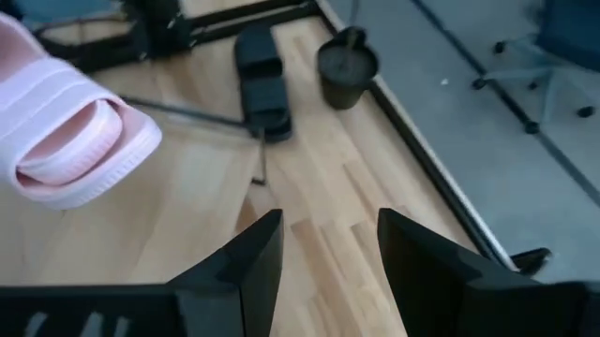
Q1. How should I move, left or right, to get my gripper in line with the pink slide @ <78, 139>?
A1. Left.

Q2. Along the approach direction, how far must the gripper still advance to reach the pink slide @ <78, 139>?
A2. 113mm.

